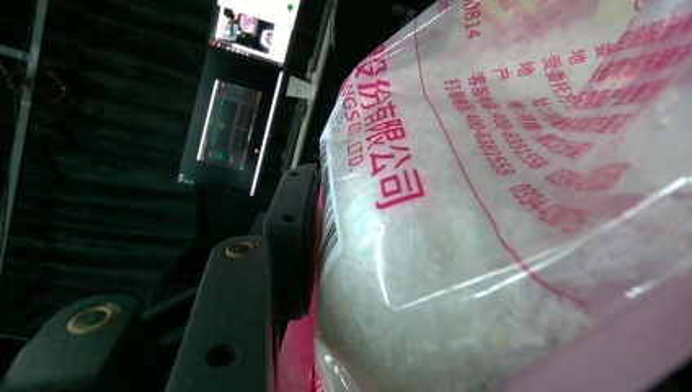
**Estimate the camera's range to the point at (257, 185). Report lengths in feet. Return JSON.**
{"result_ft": 6}

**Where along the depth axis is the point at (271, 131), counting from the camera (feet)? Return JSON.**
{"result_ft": 5}

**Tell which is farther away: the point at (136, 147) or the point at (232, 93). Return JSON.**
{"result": "point at (136, 147)"}

